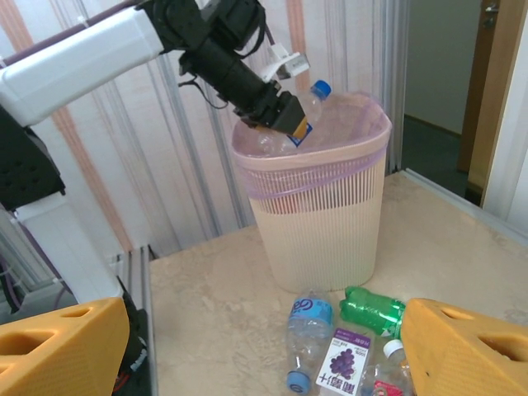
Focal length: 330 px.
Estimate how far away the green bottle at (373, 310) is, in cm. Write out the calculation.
True size ≈ 5.4 cm
Opposite edges: (367, 328), (379, 295)
Size in pixels = sqrt((379 - 367)^2 + (328 - 295)^2) = 35 px
Depth = focal length * true size / size in pixels = 330 * 5.4 / 35 = 50.9 cm
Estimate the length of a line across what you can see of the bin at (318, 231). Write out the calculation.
True size ≈ 35.7 cm
Opposite edges: (292, 291), (316, 93)
Size in pixels = sqrt((316 - 292)^2 + (291 - 93)^2) = 199 px
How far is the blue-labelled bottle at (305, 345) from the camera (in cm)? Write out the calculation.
True size ≈ 6.1 cm
Opposite edges: (286, 344), (327, 348)
Size in pixels = sqrt((327 - 286)^2 + (348 - 344)^2) = 41 px
Depth = focal length * true size / size in pixels = 330 * 6.1 / 41 = 49.1 cm
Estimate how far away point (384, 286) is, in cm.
59.7
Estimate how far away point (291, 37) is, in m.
0.721
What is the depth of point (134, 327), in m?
0.526
